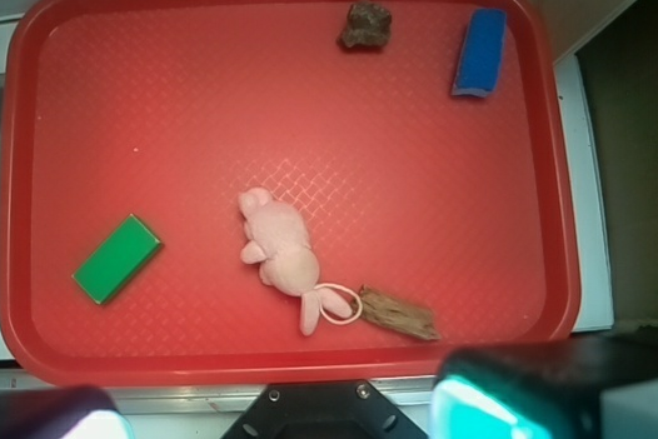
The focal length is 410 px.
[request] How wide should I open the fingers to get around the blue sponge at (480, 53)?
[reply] about 0.030 metres
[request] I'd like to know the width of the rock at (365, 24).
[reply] about 0.035 metres
